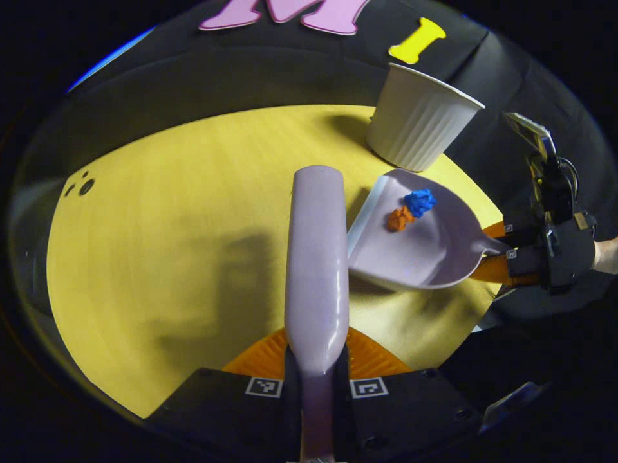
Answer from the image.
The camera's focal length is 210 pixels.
**Question:** How far is the lilac broom located at (315,257) from me, looking through this camera (mm)? Tell me briefly.
**Answer:** Estimated at 112 mm.

**Question:** How far is the point at (389,334) from me, looking through this camera (mm)? Tell me briefly.
**Answer:** Estimated at 203 mm.

**Question:** How far is the point at (326,276) from me, looking through this camera (mm)? Tell me briefly.
**Answer:** Estimated at 107 mm.

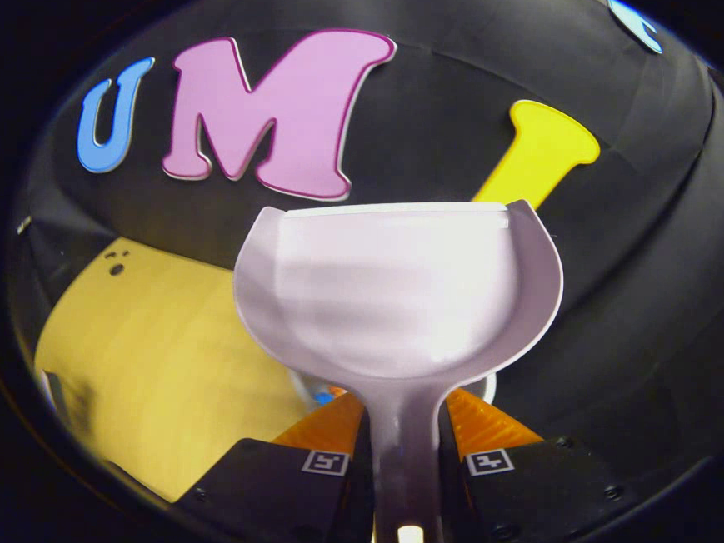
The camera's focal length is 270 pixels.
**Question:** How far is the point at (451,86) from me, looking through this camera (mm)? Tell me briefly.
**Answer:** Estimated at 277 mm.

**Question:** How far is the pan located at (396,286) from me, looking through this camera (mm)? Tell me briefly.
**Answer:** Estimated at 175 mm.

**Question:** How far is the point at (222,99) from me, looking through this camera (mm)? Tell me briefly.
**Answer:** Estimated at 304 mm.

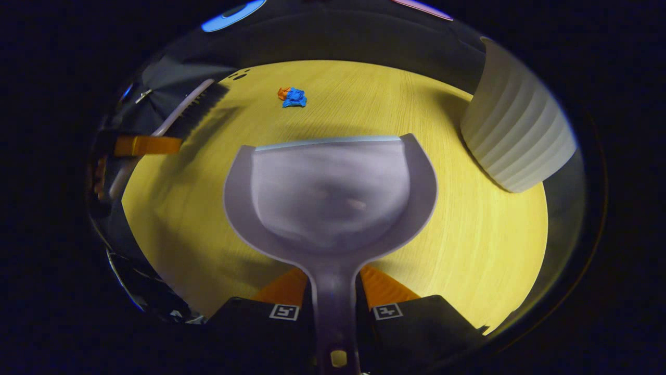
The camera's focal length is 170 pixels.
**Question:** How far is the lilac dustpan located at (330,193) from me, looking through this camera (mm)? Tell me briefly.
**Answer:** Estimated at 164 mm.

**Question:** How far is the point at (402,157) from me, looking through this camera (mm)? Tell me briefly.
**Answer:** Estimated at 168 mm.

**Question:** How far is the point at (327,239) from me, looking through this camera (mm)? Tell me briefly.
**Answer:** Estimated at 146 mm.

